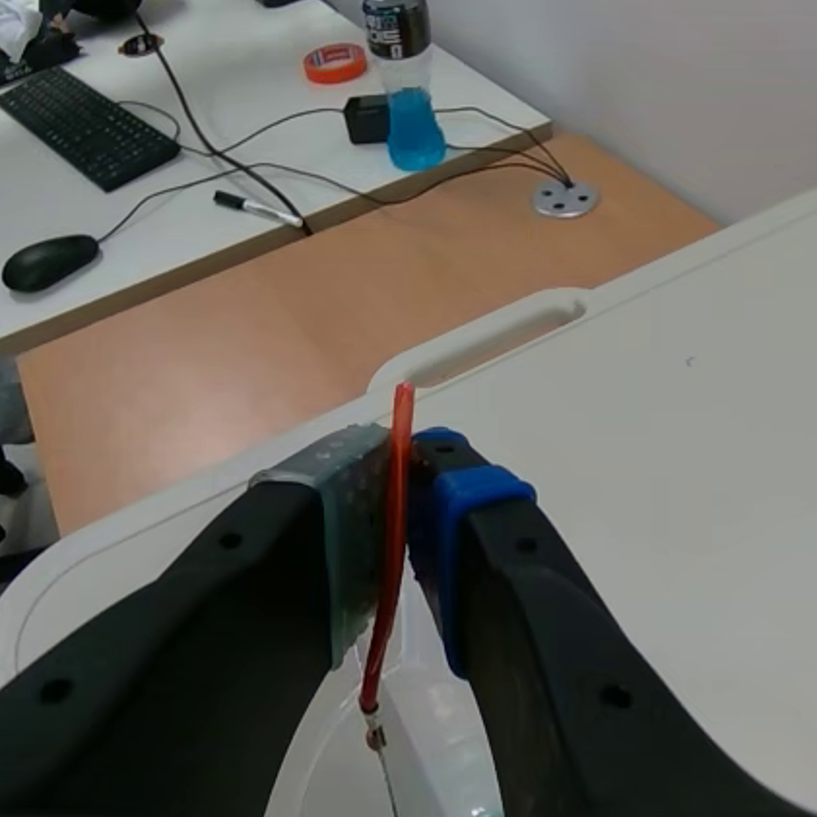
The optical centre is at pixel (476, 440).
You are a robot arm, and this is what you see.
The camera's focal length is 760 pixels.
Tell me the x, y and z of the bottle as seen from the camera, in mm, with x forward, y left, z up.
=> (765, 80, 434)
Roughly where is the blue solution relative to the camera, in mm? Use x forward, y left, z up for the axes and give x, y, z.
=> (888, 67, 346)
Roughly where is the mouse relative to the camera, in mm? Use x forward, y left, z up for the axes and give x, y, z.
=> (807, 473, 184)
